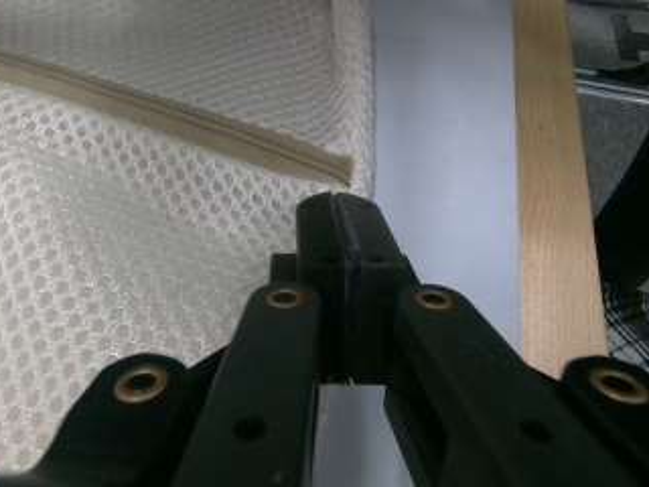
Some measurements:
Query: Work out how far the spot at pixel (465, 181) is from the camera's viewpoint.
a. 12.7 cm
b. 3.2 cm
c. 6.4 cm
Result: a.
Query: i need the depth for the spot at pixel (197, 270)
a. 4.1 cm
b. 16.7 cm
c. 10.5 cm
d. 6.6 cm
Result: c.
Query: which one closer to camera, the spot at pixel (359, 88) or the spot at pixel (641, 244)?
a. the spot at pixel (359, 88)
b. the spot at pixel (641, 244)
Result: a.
Query: How far is the spot at pixel (530, 120) from the spot at pixel (197, 270)?
a. 12.4 cm
b. 3.8 cm
c. 5.6 cm
d. 8.4 cm
Result: a.
